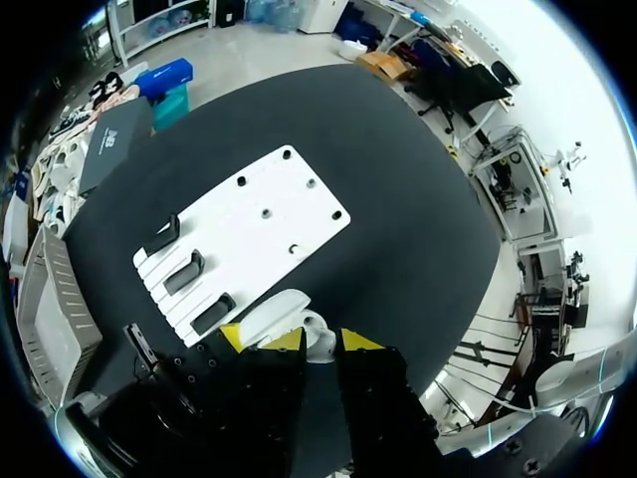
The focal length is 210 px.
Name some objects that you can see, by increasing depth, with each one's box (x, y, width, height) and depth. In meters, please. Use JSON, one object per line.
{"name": "black plastic clip", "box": [163, 250, 42, 46], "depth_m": 0.208}
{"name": "black plastic clip", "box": [191, 293, 45, 43], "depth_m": 0.213}
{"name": "black plastic clip", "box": [143, 214, 37, 43], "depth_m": 0.216}

